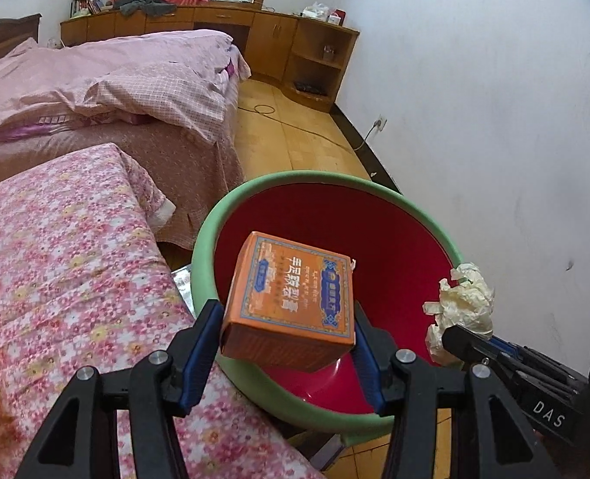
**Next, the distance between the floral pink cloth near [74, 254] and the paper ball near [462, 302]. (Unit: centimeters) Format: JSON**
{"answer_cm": 29.1}

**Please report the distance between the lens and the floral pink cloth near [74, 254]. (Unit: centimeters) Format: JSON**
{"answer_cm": 15.9}

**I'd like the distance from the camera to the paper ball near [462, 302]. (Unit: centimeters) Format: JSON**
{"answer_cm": 15.4}

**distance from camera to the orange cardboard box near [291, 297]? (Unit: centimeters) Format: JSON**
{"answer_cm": 9.6}

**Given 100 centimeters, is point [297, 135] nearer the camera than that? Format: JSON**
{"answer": false}

